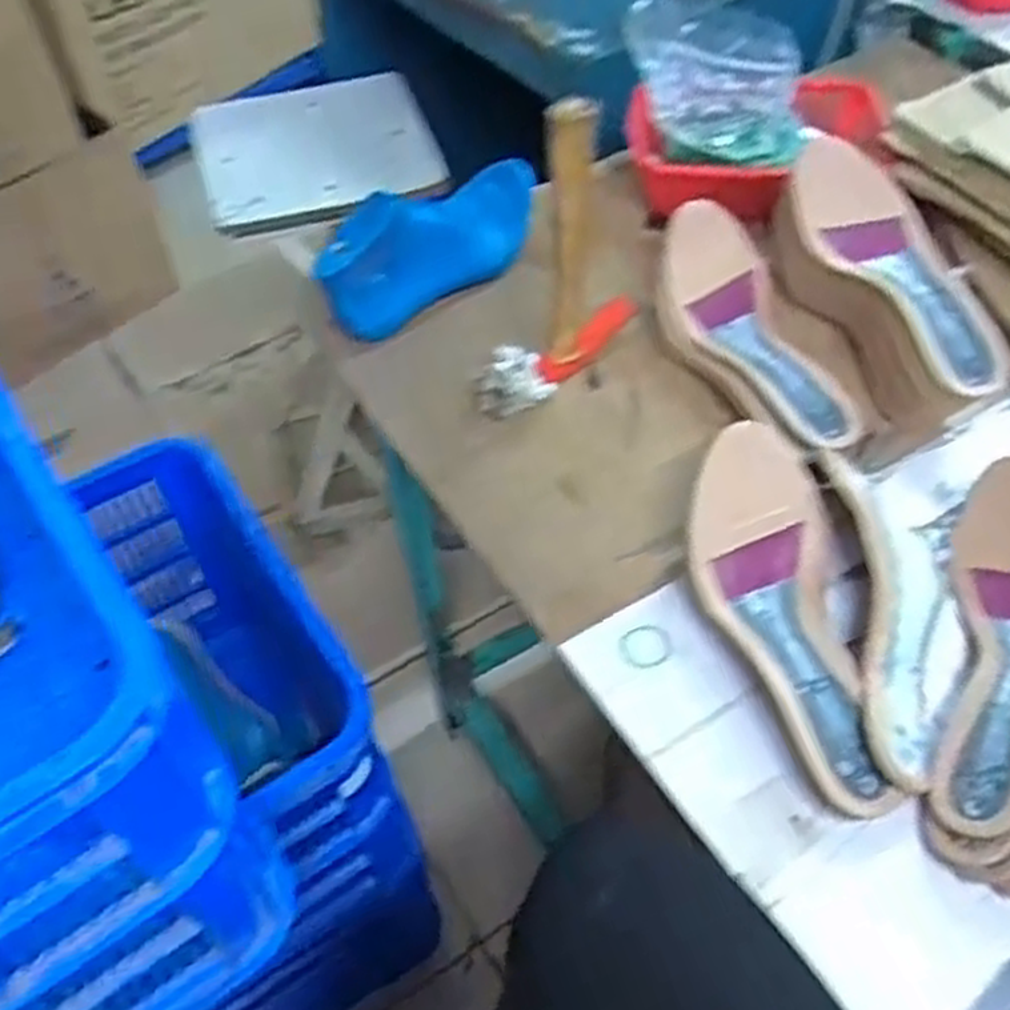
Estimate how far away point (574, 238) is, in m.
0.703
